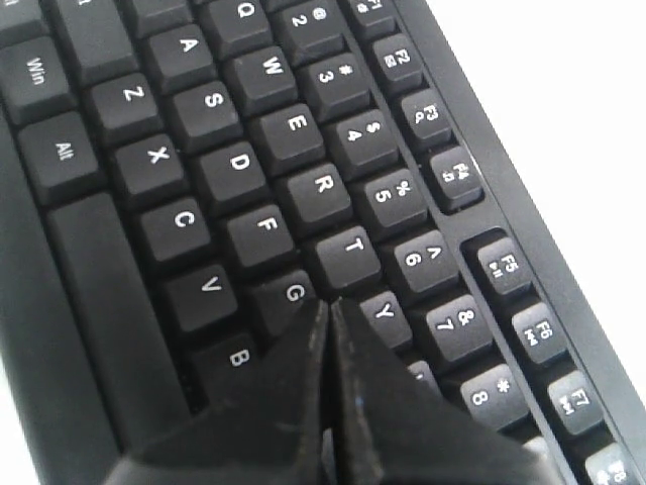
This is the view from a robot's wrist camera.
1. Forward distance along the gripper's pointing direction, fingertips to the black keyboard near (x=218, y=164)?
Around 0.028 meters
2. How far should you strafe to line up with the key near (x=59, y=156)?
Left 0.068 meters
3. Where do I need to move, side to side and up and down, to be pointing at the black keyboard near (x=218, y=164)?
Left 0.029 meters, up 0.042 meters
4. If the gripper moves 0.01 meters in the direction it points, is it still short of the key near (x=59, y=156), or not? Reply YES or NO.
YES
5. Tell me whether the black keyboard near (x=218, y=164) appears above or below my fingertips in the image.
Above
